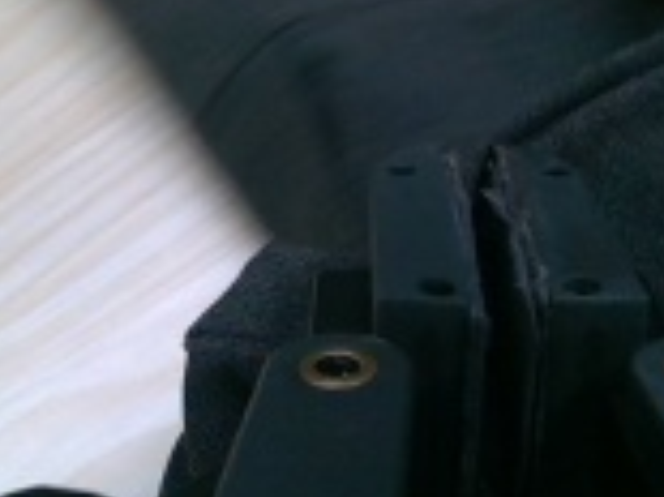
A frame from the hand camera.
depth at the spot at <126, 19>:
26 cm
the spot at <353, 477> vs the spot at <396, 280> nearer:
the spot at <353, 477>
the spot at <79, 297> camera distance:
21 cm
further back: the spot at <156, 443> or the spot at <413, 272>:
the spot at <156, 443>
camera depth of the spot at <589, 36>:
25 cm
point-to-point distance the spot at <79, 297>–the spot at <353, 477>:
16 cm
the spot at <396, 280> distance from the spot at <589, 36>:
19 cm
